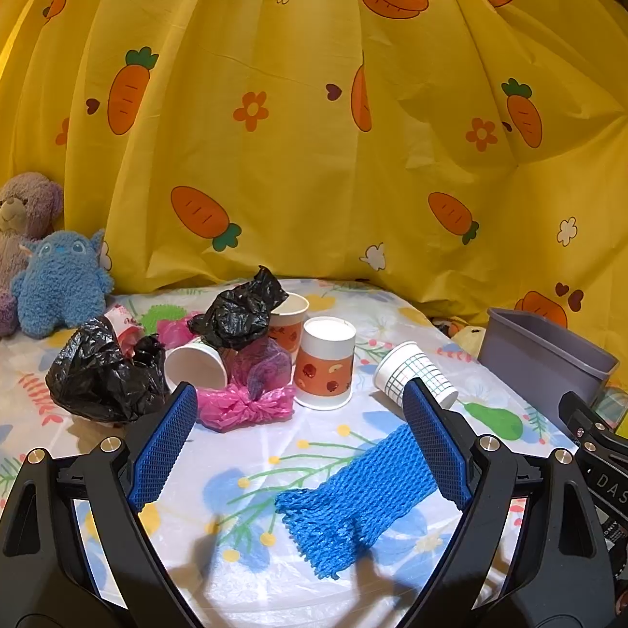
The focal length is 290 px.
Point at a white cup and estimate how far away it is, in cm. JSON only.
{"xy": [323, 365], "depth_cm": 28.1}
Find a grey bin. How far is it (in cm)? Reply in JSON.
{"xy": [544, 361], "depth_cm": 28.2}
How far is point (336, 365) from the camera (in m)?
0.282
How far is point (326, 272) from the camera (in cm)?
58.8
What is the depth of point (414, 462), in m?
0.221
